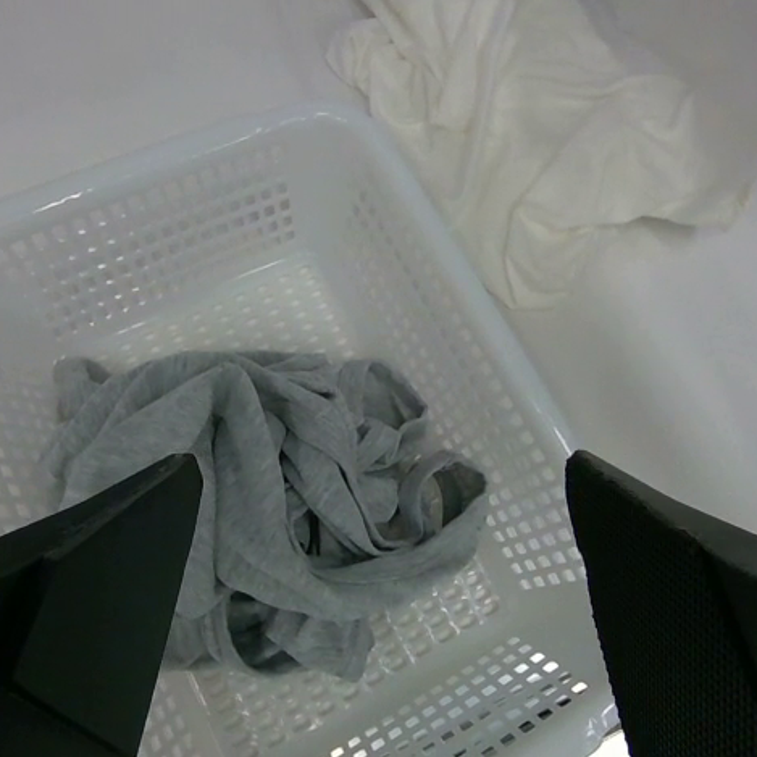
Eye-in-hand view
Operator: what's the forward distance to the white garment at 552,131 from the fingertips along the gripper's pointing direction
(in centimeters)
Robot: 34.5 centimeters
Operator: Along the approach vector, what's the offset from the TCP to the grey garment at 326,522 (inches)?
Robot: 2.5 inches
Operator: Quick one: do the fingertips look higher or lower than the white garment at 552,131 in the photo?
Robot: lower
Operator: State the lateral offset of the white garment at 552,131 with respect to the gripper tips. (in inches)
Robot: right by 4.8 inches
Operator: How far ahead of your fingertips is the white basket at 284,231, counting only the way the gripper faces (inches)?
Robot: 9.8 inches
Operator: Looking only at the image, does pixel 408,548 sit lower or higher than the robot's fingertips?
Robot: lower
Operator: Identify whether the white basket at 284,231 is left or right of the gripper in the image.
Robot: left
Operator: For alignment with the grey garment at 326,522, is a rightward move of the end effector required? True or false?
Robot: false
